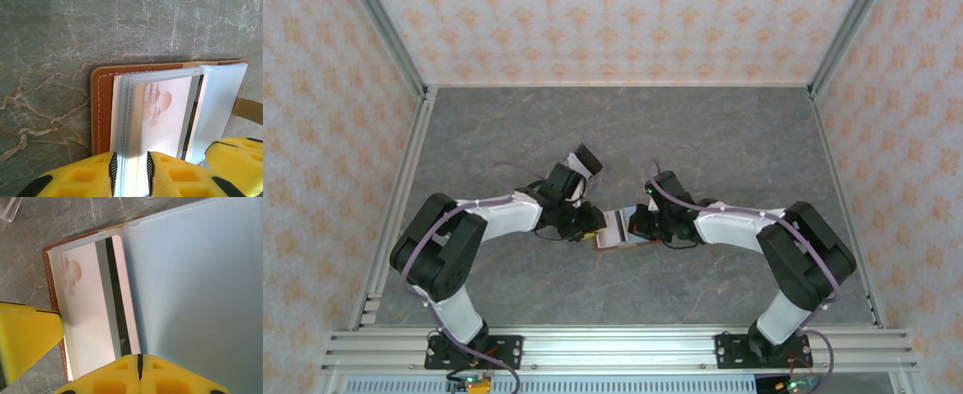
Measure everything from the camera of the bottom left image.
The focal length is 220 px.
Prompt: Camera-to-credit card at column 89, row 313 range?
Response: 0.127m

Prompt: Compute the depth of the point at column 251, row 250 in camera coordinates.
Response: 0.073m

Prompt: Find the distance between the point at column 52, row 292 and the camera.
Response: 0.155m

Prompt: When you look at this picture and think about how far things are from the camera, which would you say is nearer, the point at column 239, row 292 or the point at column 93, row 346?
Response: the point at column 239, row 292

